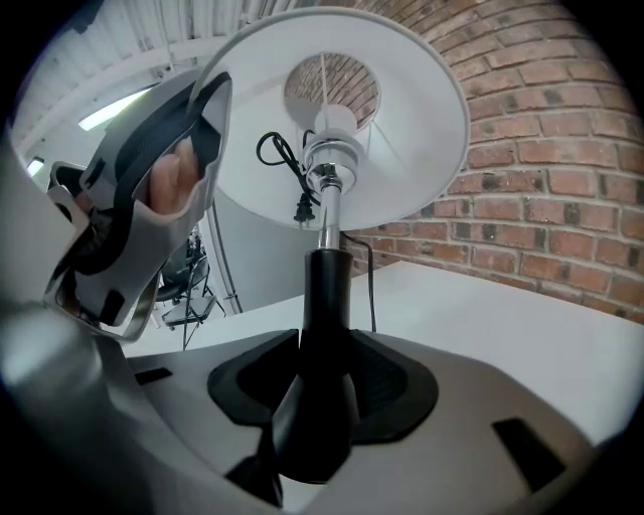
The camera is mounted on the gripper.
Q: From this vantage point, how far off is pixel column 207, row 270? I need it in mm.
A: 1157 millimetres
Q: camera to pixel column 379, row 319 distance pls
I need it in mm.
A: 239 millimetres
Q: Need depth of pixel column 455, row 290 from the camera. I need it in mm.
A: 267 millimetres
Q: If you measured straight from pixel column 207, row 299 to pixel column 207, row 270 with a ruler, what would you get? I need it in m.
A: 0.269 metres
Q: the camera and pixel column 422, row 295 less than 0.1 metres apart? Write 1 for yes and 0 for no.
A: 0
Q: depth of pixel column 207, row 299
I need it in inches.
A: 45.7 inches
